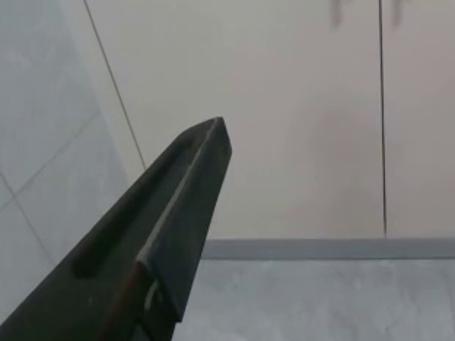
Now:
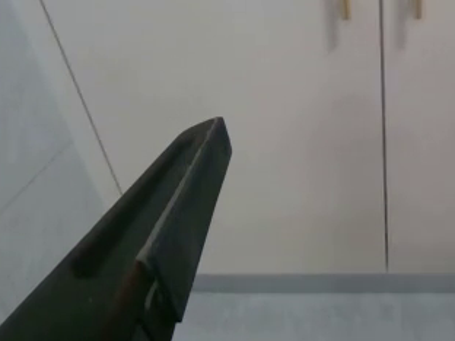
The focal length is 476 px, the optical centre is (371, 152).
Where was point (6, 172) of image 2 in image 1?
[47, 134]
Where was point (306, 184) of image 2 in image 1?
[312, 152]
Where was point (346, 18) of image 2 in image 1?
out of view
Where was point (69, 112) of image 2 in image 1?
[98, 84]
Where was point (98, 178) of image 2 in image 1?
[122, 146]
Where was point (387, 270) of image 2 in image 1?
[385, 234]
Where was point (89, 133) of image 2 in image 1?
[116, 104]
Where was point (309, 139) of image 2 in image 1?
[315, 109]
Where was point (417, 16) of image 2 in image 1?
out of view
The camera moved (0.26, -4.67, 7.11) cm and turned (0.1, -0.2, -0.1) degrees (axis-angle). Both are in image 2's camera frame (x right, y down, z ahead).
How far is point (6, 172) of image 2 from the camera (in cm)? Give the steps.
Match in image 1: (47, 134)
Lens distortion: too large to triangulate
Depth by eye ~ 53.6 cm
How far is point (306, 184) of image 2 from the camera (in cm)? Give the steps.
Match in image 1: (312, 152)
Lens distortion: small
Corrected for the turn = (312, 152) rotated by (-0.1, 0.2, 0.1) degrees = (314, 153)
Parallax in y = 153 - 184 = -31 px
Pixels from centre = 153 - 152 = 1 px
Depth = (focal length * move down - pixels from centre * move ahead) / parallax = (476 * (-4.67) - 1 * 7.11) / (-31) = (-2222.92 - 7.11) / (-31) = -2230.03 / (-31) = 71.9 cm
